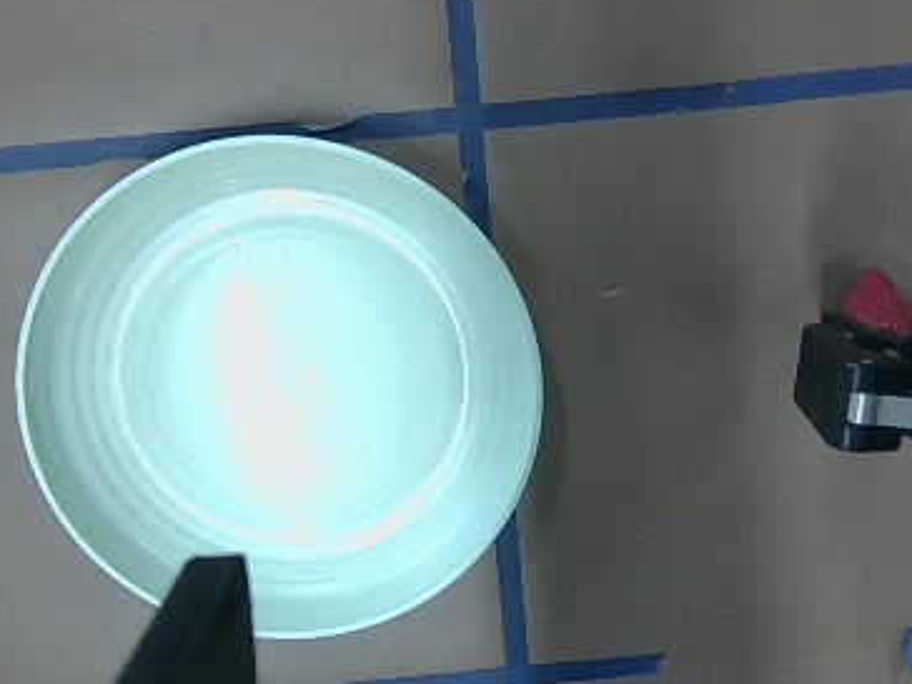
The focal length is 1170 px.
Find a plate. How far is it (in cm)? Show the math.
Position in the image: (281, 359)
Opposite edges: (31, 304), (530, 463)
Size in pixels = √((530 - 31)² + (463 - 304)²) = 524 px
Physical size ≈ 19.8 cm
Distance from the camera = focal length · physical size / size in pixels = 1170 · 19.8 / 524 = 44.2 cm
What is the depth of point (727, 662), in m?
0.504
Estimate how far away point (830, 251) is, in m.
0.464
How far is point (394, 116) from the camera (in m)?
0.447
